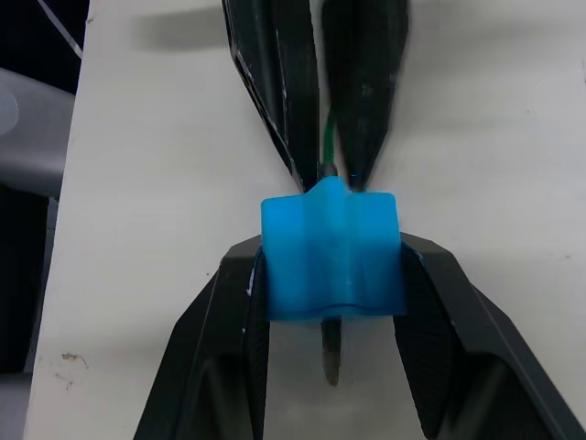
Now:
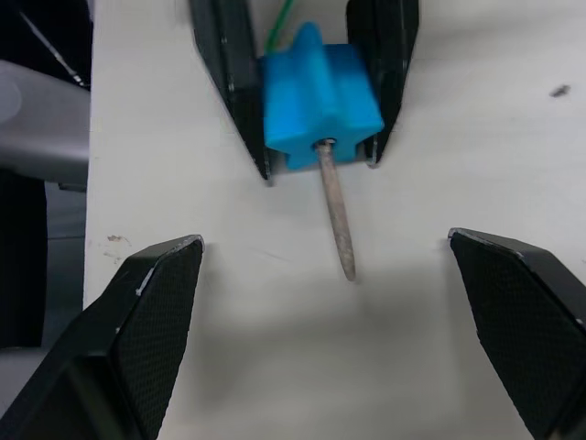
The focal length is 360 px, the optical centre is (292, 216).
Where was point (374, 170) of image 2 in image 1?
moved
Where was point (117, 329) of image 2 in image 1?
on the gripper
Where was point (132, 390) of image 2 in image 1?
on the gripper
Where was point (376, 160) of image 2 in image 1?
moved
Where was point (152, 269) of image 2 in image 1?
on the gripper
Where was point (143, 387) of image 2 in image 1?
on the gripper
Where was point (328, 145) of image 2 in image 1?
moved
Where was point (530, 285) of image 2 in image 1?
on the gripper
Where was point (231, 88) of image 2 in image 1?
moved
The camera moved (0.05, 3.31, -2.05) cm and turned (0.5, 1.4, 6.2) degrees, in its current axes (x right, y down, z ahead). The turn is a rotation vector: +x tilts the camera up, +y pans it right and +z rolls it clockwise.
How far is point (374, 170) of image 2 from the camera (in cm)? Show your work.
Same point in image 1: it moved, so can't triangulate
Depth by eye ≈ 11.3 cm
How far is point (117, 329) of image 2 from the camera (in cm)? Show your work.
Same point in image 1: it moves with the camera, so can't triangulate
Depth by eye ≈ 5.9 cm
